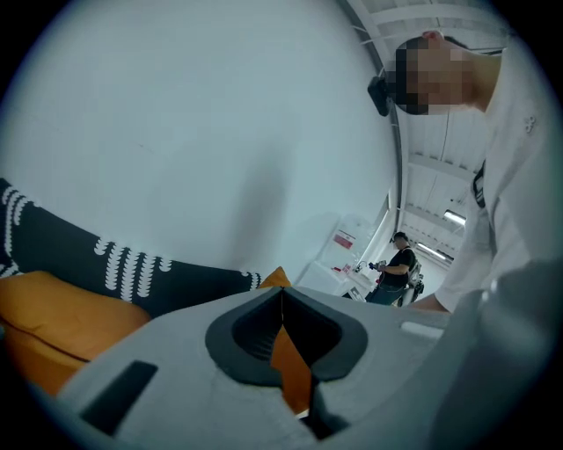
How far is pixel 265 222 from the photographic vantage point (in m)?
0.704

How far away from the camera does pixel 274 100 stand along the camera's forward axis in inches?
18.26

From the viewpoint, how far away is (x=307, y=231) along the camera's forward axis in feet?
3.117

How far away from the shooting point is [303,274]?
3.774ft

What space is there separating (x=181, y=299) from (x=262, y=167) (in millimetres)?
707

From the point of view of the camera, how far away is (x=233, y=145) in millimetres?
465

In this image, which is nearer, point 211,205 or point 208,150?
point 208,150

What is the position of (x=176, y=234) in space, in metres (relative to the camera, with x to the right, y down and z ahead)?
(-0.431, 0.044, 0.459)

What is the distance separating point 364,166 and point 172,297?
1.696 m

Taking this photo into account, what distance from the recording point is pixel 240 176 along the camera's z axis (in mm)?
533

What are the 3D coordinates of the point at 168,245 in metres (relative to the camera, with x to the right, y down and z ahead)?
(-0.473, 0.093, 0.452)

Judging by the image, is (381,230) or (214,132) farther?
(381,230)

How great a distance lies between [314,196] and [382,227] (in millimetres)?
3529

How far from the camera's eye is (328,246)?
3.684ft

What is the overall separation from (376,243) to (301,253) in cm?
355.4

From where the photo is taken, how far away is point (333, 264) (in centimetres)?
100.4

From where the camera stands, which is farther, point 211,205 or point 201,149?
point 211,205

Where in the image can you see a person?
(400, 264)
